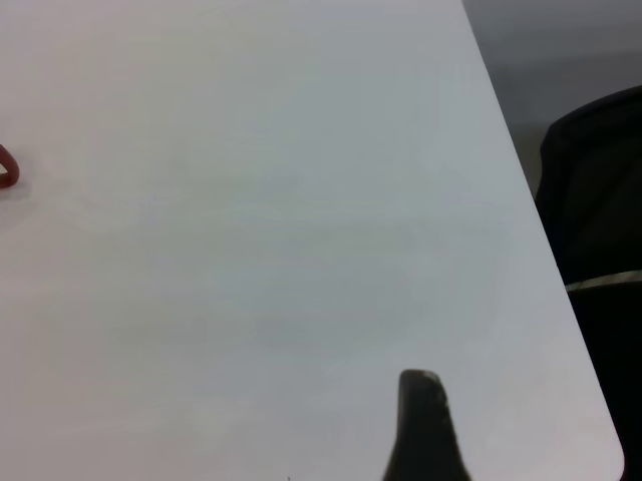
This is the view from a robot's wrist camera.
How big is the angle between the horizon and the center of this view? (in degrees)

58

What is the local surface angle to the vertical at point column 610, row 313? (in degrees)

89

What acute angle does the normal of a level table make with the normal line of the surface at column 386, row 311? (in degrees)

0

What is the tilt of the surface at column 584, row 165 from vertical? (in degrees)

32

